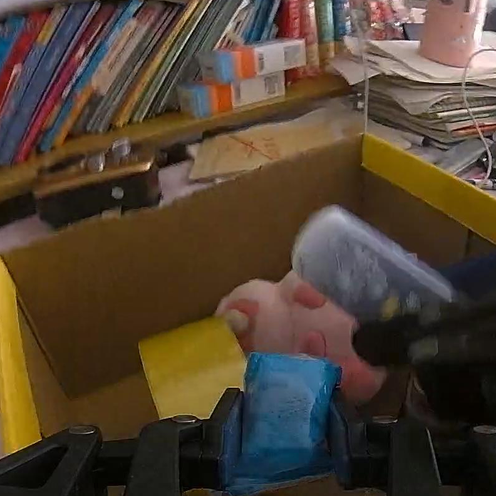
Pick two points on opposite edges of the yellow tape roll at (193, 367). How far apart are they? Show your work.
Real span: about 4.3 cm
Edges: (148, 387), (244, 353)
Span in the image = sqrt((244 - 148)^2 + (387 - 353)^2) = 102 px
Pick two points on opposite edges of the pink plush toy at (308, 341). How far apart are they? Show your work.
Real span: about 9.4 cm
Edges: (237, 287), (377, 393)
Span in the image = sqrt((377 - 237)^2 + (393 - 287)^2) = 176 px
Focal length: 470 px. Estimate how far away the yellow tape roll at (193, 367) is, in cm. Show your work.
Distance = focal length * real span / span in the image = 470 * 4.3 / 102 = 19.8 cm
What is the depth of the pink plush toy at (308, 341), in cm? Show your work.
Distance = focal length * real span / span in the image = 470 * 9.4 / 176 = 25.1 cm
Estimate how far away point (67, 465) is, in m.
0.076
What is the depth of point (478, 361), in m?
0.084
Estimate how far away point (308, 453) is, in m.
0.126
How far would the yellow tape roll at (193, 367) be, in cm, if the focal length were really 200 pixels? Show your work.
Distance = focal length * real span / span in the image = 200 * 4.3 / 102 = 8.4 cm
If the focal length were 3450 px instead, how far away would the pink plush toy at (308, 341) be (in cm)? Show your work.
Distance = focal length * real span / span in the image = 3450 * 9.4 / 176 = 184.3 cm
